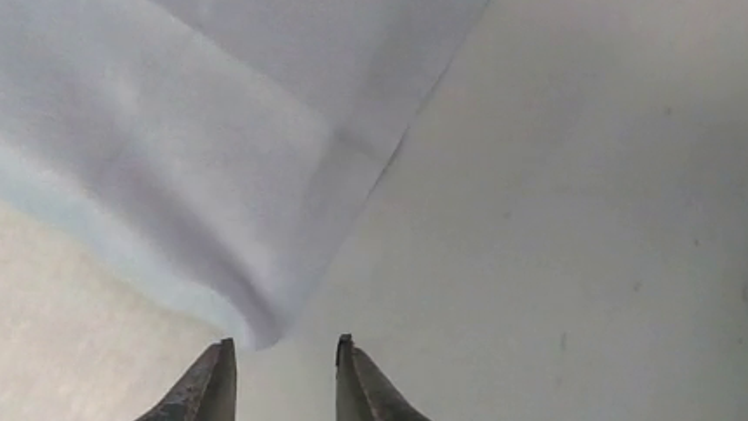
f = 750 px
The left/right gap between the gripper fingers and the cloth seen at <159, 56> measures 2.9 cm left.
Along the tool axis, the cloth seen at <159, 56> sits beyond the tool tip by 7.0 cm.
